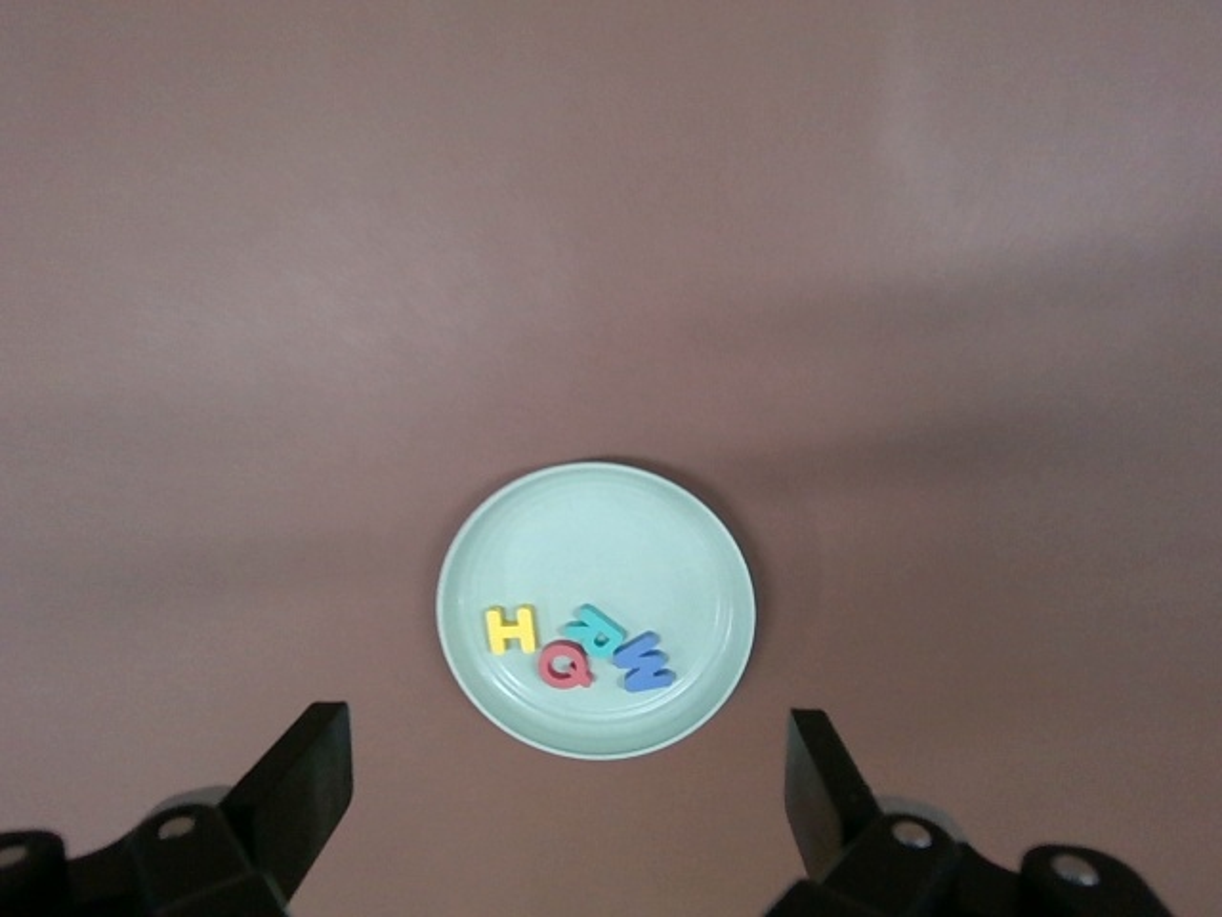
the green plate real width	19.8 centimeters
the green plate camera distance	47.7 centimeters
